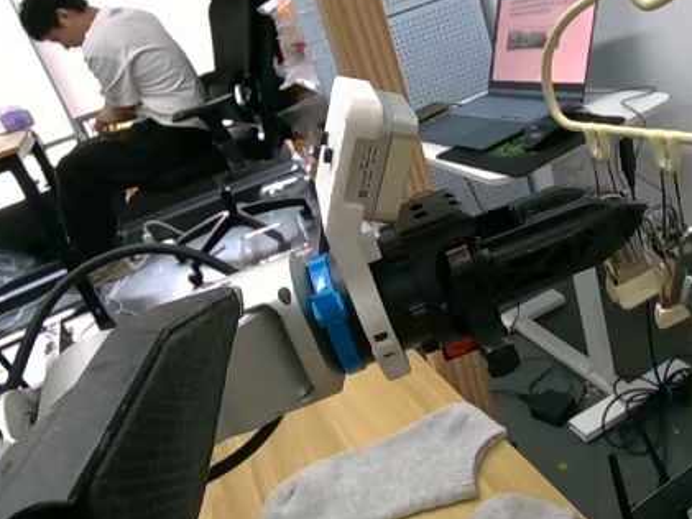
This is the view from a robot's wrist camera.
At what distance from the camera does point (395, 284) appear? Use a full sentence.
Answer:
By my estimate, point (395, 284) is 245 mm from the camera.
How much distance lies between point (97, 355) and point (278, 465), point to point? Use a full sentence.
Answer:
The segment joining point (97, 355) and point (278, 465) has a length of 503 mm.
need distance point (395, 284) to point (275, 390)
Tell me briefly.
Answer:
Straight-line distance, point (395, 284) to point (275, 390): 62 mm.
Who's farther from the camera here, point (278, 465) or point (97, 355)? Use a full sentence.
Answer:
Measured from the camera, the farther of point (278, 465) and point (97, 355) is point (278, 465).
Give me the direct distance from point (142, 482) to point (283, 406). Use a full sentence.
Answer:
A string stretched from point (142, 482) to point (283, 406) would measure 187 mm.
